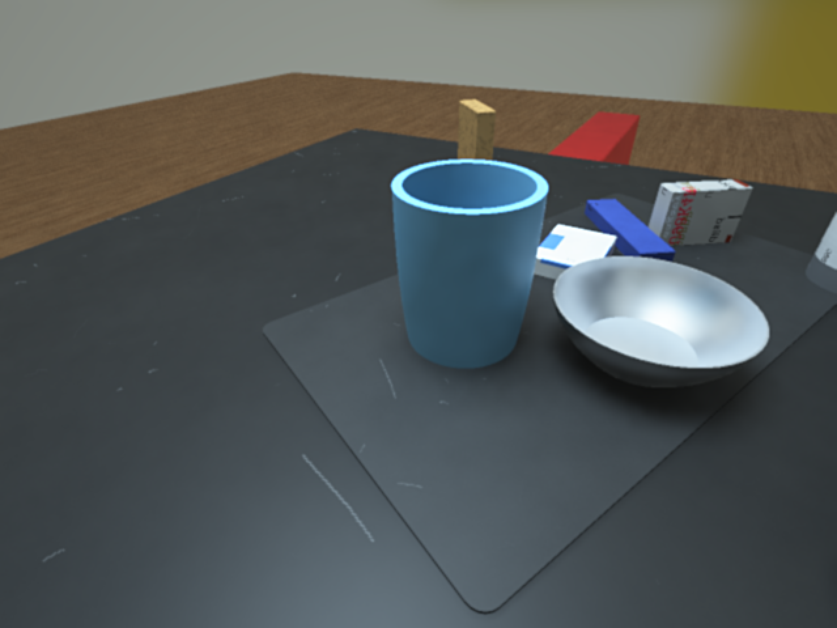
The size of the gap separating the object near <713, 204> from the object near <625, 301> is 0.09 m.
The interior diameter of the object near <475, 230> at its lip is 0.06 m.
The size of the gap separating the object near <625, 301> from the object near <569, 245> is 0.02 m.
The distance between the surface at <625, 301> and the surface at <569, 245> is 0.07 m.
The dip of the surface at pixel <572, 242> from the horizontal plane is 0°.
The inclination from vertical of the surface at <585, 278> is 25°.
